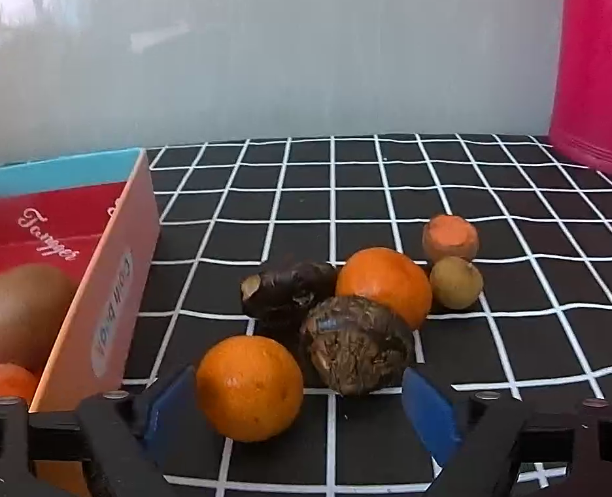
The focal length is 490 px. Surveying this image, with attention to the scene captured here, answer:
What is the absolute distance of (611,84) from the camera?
336 mm

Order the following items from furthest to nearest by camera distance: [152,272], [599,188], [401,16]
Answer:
[401,16]
[599,188]
[152,272]

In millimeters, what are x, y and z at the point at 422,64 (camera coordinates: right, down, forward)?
(112, -177, 439)

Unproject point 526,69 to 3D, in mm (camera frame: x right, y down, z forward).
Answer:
(221, -180, 432)

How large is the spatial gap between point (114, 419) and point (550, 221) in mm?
300

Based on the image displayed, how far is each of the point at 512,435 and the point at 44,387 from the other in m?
0.122

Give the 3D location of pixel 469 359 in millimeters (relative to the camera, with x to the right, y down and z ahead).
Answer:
(73, 49, 206)

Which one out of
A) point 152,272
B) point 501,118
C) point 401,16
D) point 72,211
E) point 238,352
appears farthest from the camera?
point 501,118

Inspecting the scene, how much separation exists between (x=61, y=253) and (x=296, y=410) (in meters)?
0.203

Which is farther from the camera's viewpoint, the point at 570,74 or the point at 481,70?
the point at 481,70

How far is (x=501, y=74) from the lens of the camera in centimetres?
43.7

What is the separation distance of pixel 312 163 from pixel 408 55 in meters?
0.153

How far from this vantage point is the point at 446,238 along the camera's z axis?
245mm

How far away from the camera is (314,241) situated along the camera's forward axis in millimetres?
294

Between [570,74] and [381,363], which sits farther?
[570,74]

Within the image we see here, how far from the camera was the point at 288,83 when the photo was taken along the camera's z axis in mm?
454

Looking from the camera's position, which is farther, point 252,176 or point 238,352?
point 252,176

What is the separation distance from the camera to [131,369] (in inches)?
8.15

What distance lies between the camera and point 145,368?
20.8 cm

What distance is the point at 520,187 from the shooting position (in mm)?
346

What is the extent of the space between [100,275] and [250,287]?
6.7 cm

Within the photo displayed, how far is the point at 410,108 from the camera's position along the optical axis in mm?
460

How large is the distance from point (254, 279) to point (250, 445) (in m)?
0.075
